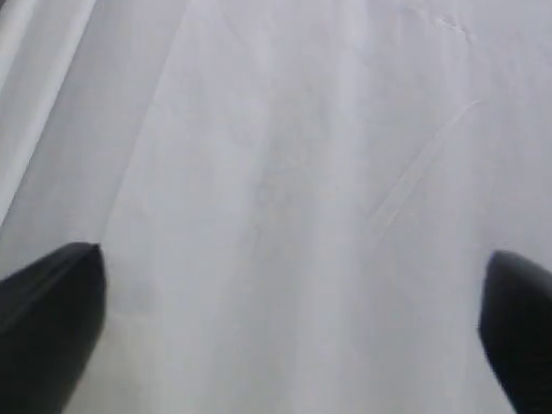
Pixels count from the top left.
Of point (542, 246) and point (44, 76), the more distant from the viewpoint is point (542, 246).
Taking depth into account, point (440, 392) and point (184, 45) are 23.6 inches apart.
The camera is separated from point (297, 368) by 27.9 inches.
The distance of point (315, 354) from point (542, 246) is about 15.0 inches.
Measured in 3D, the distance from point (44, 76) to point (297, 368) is 19.6 inches.
